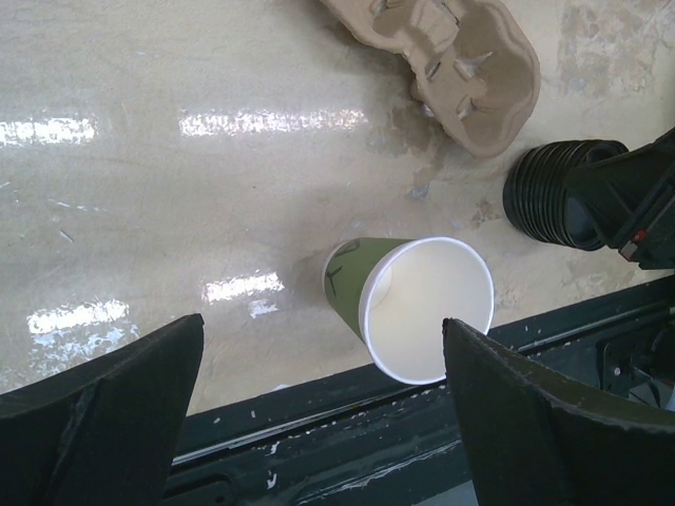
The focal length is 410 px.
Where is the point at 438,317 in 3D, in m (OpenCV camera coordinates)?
(0.065, 0.043, 0.287)

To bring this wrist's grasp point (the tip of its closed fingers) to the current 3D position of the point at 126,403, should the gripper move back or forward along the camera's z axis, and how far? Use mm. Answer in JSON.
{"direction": "back", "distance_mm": 54}

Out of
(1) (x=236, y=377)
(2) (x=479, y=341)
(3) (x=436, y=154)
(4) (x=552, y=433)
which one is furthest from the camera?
(3) (x=436, y=154)

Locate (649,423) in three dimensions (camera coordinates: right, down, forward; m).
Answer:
(0.043, 0.024, 0.058)

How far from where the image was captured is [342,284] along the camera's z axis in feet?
0.88

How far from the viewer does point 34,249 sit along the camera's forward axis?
0.25m

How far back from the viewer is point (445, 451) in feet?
1.29

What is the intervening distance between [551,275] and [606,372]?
0.15 meters

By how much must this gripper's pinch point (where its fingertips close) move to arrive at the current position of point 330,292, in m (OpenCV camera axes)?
(-0.002, 0.002, 0.151)

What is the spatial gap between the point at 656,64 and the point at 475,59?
250mm

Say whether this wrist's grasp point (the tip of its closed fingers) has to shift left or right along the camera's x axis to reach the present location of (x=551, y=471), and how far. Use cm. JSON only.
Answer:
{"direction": "right", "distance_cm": 4.5}

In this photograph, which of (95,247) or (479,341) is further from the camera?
(95,247)

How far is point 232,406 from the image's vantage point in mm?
315

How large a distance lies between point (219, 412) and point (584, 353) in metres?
0.39

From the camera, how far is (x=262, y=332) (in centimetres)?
31.4

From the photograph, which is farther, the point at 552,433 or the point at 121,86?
the point at 121,86

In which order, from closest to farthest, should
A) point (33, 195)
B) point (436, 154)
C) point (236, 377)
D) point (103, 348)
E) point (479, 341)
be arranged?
1. point (479, 341)
2. point (33, 195)
3. point (103, 348)
4. point (236, 377)
5. point (436, 154)

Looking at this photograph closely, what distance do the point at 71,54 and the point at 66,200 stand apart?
87mm

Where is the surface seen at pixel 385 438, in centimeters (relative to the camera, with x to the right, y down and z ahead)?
(3.7, 16.4, 36.9)

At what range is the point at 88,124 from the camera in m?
0.25

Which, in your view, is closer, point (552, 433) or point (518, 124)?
point (552, 433)

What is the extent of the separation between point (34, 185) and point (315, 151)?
181 mm

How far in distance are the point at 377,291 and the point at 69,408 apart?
0.28 metres

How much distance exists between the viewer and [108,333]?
0.894ft

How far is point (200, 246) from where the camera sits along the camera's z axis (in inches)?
11.30

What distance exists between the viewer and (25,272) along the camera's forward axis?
25.0 centimetres

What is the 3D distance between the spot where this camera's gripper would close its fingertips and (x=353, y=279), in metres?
0.10
